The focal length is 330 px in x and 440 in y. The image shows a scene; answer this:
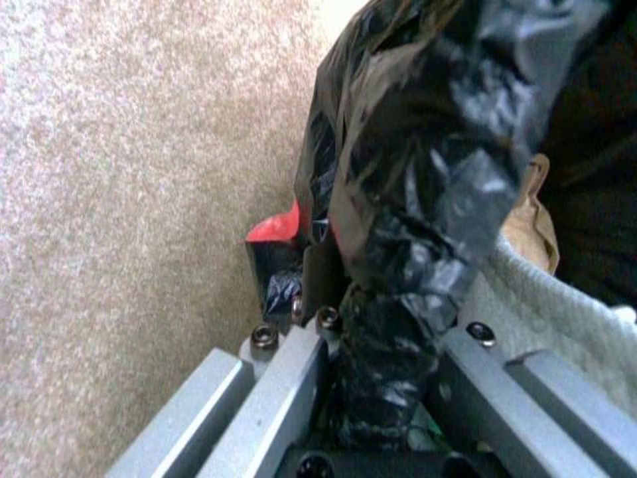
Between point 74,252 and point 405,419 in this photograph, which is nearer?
point 405,419

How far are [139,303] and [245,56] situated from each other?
0.217m

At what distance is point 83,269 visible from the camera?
235mm

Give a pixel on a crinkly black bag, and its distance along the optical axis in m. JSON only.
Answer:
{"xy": [412, 152], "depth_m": 0.060}

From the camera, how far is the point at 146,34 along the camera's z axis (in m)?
0.305

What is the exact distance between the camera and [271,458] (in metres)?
0.063

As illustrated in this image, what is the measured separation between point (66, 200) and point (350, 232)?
0.259 metres

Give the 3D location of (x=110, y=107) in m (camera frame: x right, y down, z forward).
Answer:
(-0.176, -0.083, 0.274)

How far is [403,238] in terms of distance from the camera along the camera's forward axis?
0.063 metres

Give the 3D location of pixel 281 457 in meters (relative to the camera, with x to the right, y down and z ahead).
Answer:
(-0.008, 0.034, 0.067)

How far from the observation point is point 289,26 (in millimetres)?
384

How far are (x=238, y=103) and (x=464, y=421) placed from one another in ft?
1.005

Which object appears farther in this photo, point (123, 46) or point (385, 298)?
point (123, 46)

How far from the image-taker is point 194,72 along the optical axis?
0.316m

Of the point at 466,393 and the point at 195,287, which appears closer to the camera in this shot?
the point at 466,393

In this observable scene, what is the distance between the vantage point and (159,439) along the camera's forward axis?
0.063 m

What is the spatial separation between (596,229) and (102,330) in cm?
35.3

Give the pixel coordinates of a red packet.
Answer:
[276,229]

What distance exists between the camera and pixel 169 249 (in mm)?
264
